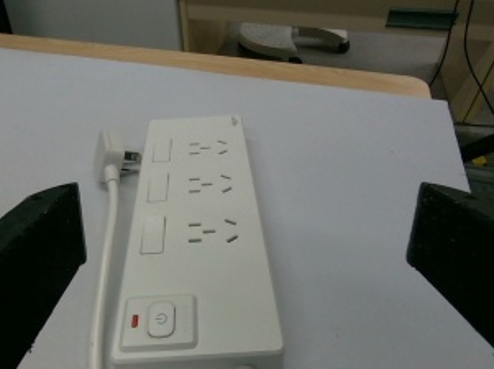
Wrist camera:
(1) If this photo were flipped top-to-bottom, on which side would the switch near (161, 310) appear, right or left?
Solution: Left
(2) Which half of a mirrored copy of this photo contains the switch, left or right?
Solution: Right
